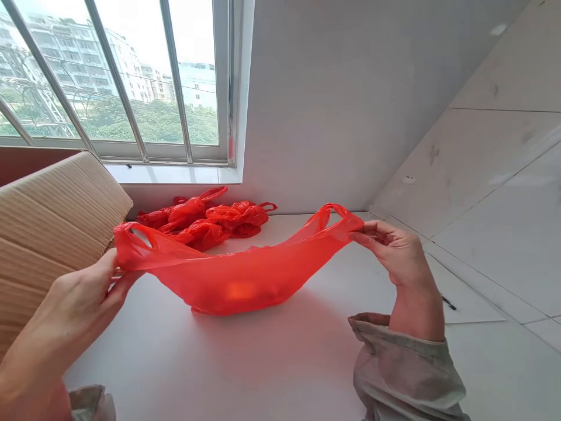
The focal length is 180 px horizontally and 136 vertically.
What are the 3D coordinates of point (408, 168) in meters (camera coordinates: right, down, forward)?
(0.385, -0.167, 0.603)

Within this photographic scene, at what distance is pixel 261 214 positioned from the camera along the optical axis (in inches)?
19.65

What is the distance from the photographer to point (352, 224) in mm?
249

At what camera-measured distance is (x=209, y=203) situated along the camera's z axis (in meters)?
0.51

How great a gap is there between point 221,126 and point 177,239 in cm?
47.0

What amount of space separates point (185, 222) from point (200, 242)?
0.09m

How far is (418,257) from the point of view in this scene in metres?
0.24

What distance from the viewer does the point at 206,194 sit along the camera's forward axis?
49.4 centimetres

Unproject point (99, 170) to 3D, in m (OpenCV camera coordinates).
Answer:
(-0.326, -0.095, 0.301)

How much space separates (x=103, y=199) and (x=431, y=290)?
50.0 cm

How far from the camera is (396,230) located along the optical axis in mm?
256

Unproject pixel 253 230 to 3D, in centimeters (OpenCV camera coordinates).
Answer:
(-8.0, 7.6, 52.5)

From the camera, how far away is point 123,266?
18.1 centimetres

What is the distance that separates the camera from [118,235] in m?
0.17

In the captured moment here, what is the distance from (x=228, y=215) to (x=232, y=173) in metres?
0.23

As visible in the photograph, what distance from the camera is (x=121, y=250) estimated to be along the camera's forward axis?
174 millimetres
